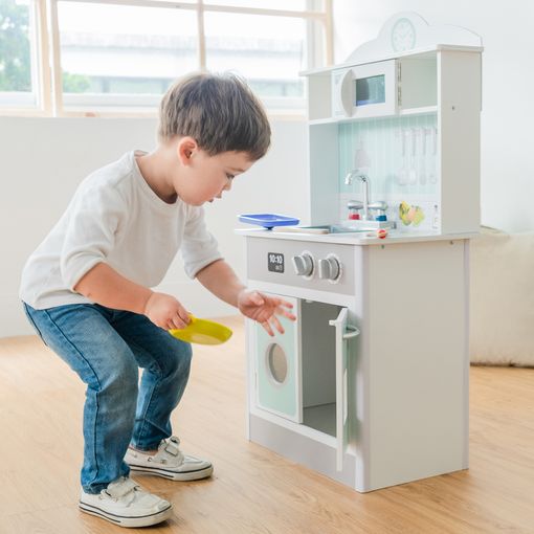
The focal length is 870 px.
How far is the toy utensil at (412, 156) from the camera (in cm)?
236.3
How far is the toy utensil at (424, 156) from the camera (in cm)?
233.2
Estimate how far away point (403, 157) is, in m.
2.395
